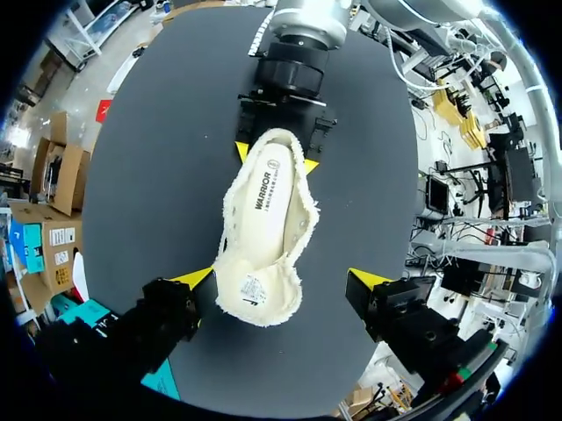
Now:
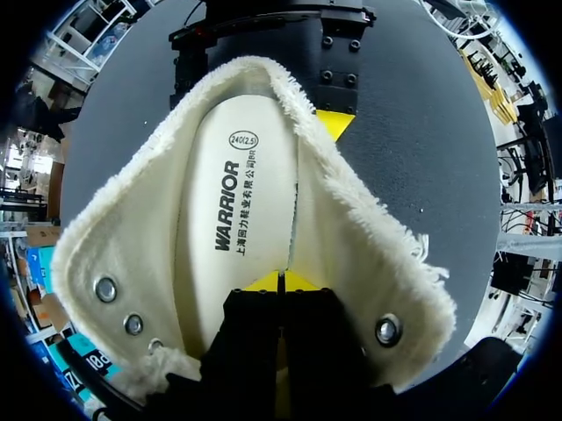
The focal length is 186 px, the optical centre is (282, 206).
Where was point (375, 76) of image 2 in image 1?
[336, 135]
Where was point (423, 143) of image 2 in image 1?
[354, 172]
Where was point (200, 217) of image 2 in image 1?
[253, 196]
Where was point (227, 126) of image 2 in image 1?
[267, 156]
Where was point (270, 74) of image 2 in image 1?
[291, 141]
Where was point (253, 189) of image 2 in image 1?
[276, 186]
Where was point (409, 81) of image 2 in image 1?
[356, 136]
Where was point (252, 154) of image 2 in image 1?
[276, 171]
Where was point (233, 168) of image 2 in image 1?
[268, 175]
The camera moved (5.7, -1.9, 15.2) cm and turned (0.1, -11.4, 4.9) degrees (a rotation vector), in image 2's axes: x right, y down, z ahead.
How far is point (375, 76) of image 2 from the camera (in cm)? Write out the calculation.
In image 1: (336, 135)
Lens distortion: too large to triangulate
Depth by eye ≈ 11.7 cm
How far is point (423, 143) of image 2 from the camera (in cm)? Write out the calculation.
In image 1: (354, 172)
Lens distortion: too large to triangulate
Depth by eye ≈ 11.3 cm
